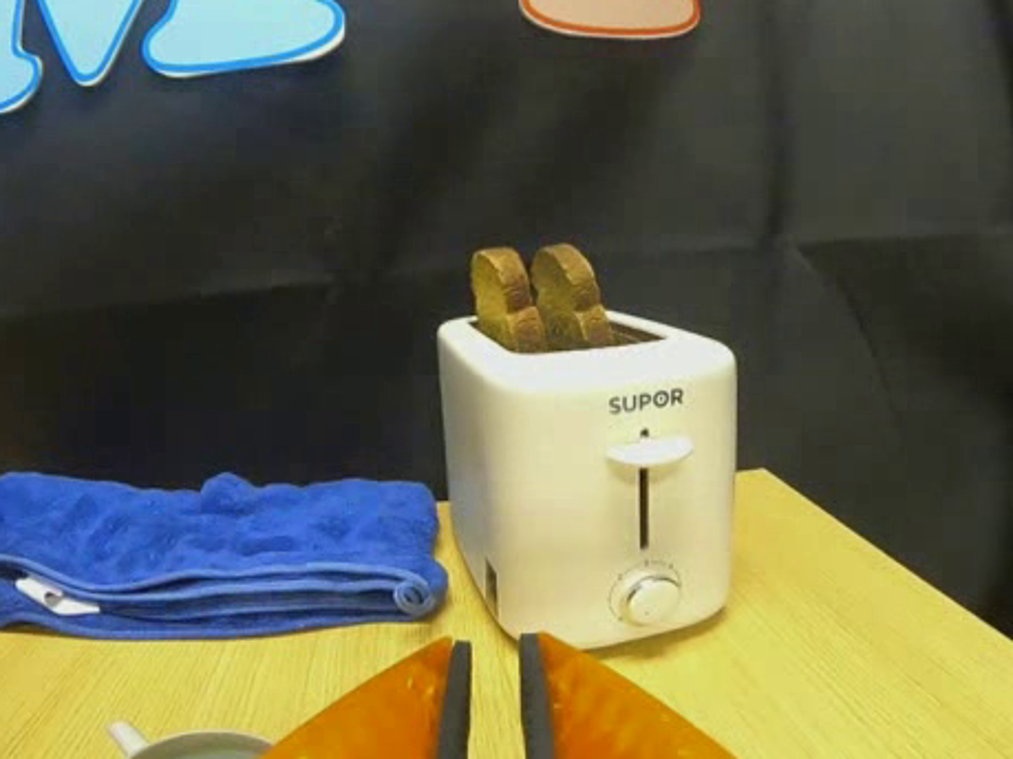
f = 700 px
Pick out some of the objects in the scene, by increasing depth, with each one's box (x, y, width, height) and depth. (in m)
white toaster: [437, 311, 300, 338], 0.298 m
toasted bread slice: [470, 247, 77, 106], 0.377 m
toasted bread slice: [530, 245, 86, 104], 0.387 m

